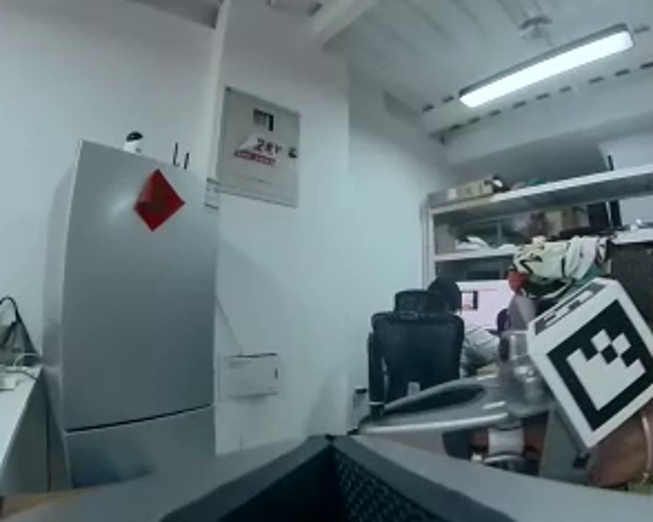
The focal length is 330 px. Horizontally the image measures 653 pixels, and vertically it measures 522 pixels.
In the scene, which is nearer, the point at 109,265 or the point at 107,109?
the point at 109,265

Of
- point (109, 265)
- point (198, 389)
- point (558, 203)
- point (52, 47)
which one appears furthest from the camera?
point (558, 203)

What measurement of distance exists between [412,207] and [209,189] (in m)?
2.138

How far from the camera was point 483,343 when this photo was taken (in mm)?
1656

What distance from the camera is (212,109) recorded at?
159.3cm

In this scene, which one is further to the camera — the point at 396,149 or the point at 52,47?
the point at 396,149

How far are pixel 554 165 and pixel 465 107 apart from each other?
48.95 inches

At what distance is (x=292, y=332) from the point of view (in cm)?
175.2

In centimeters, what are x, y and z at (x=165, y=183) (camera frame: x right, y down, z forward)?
(-53.2, -26.1, 104.2)

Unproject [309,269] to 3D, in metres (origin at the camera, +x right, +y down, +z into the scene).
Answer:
(-0.093, 0.049, 1.869)

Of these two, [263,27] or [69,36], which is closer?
[69,36]

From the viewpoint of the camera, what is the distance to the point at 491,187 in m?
2.475

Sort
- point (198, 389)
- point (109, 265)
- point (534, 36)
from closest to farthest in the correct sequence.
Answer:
1. point (109, 265)
2. point (198, 389)
3. point (534, 36)

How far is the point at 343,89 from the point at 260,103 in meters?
0.716

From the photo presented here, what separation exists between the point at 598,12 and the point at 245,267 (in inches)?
111.42

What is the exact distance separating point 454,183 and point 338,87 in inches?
76.31

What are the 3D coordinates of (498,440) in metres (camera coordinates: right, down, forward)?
(0.102, 0.107, 0.170)

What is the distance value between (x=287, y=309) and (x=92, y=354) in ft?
3.388

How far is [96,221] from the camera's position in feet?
2.837

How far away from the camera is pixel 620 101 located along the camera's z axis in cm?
219.3

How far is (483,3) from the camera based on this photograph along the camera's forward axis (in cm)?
178.8

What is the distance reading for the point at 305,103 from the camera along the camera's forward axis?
196.2cm

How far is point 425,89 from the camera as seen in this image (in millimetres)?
2832
